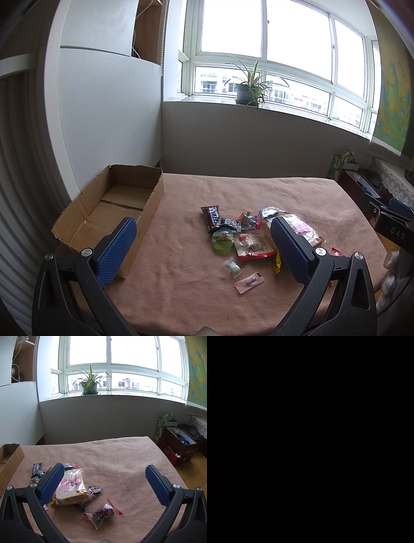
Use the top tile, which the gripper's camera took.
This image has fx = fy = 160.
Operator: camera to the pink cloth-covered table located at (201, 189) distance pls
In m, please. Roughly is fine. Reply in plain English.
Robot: The pink cloth-covered table located at (201, 189) has a depth from the camera of 0.42 m.
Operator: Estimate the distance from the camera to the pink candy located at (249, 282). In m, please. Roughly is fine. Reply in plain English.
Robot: Relative to the camera, the pink candy located at (249, 282) sits at a depth of 0.20 m.
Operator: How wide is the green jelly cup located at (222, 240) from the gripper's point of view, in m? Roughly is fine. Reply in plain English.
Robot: Width-wise, the green jelly cup located at (222, 240) comes in at 0.04 m.
